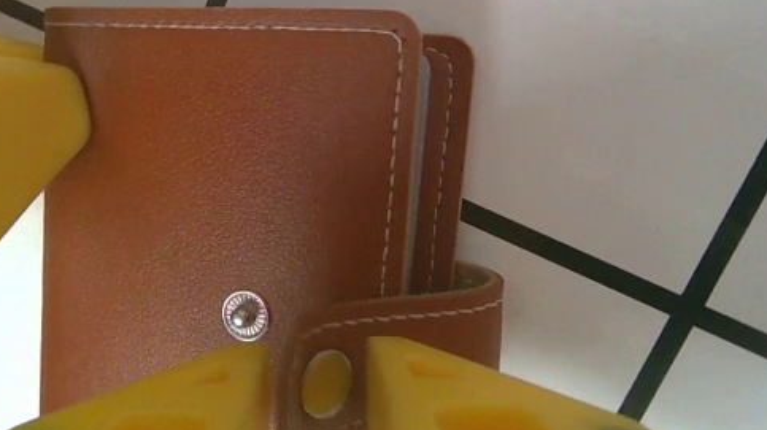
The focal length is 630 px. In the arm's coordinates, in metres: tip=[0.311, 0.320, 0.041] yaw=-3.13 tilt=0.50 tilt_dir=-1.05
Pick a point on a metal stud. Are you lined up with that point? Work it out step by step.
Metal stud: pixel (245, 311)
Where the gripper would land: (320, 371)
Gap right in the picture ~ -0.015 m
Gap up in the picture ~ 0.005 m
Picture right, in the arm's axes = (cos(yaw), sin(yaw)) = (cos(-3.13), sin(-3.13)) = (-1.000, -0.012)
Picture up, in the arm's axes = (-sin(yaw), cos(yaw)) = (0.012, -1.000)
Move = gap right * picture right + gap up * picture up = -0.015 * (-1.000, -0.012) + 0.005 * (0.012, -1.000) = (0.015, -0.005) m
Goal = tip + move = (0.311, 0.320) + (0.015, -0.005) = (0.326, 0.315) m
Length of the move = sqrt(0.015**2 + (-0.005)**2) = 0.016 m
Lined up (within 0.02 m)? 0.016 < 0.02, so yes
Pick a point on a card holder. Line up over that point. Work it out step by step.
Card holder: pixel (219, 149)
Where the gripper would land: (320, 371)
Gap right in the picture ~ -0.019 m
Gap up in the picture ~ 0.033 m
Picture right, in the arm's axes = (cos(yaw), sin(yaw)) = (cos(-3.13), sin(-3.13)) = (-1.000, -0.012)
Picture up, in the arm's axes = (-sin(yaw), cos(yaw)) = (0.012, -1.000)
Move = gap right * picture right + gap up * picture up = -0.019 * (-1.000, -0.012) + 0.033 * (0.012, -1.000) = (0.019, -0.033) m
Goal = tip + move = (0.311, 0.320) + (0.019, -0.033) = (0.330, 0.287) m
Length of the move = sqrt(0.019**2 + (-0.033)**2) = 0.038 m
Lined up to begin with (within 0.02 m)? 0.038 >= 0.02, so no
